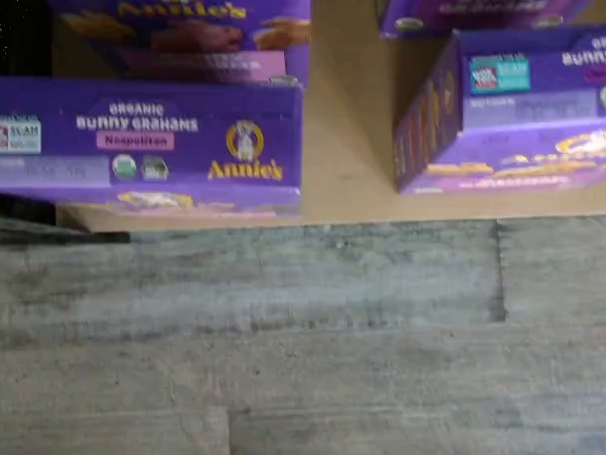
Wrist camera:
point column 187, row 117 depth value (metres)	0.252
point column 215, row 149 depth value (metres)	0.252
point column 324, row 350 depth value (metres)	0.511
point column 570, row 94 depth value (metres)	0.253
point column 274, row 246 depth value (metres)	0.522
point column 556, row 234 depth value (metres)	0.518
